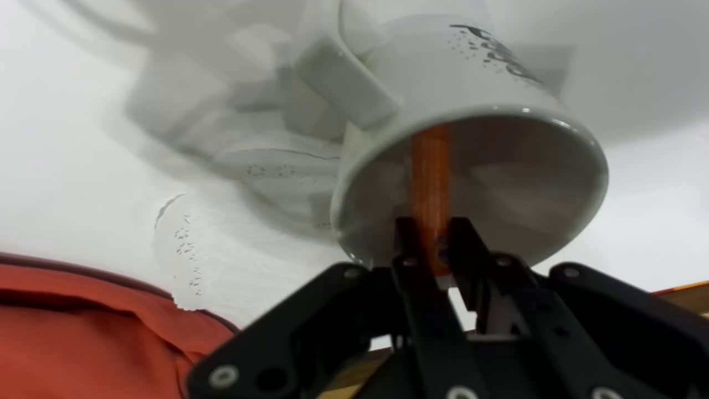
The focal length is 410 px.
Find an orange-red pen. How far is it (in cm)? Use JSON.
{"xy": [431, 172], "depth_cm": 16.1}
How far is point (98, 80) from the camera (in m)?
0.196
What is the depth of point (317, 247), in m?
0.299
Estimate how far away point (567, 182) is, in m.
0.143
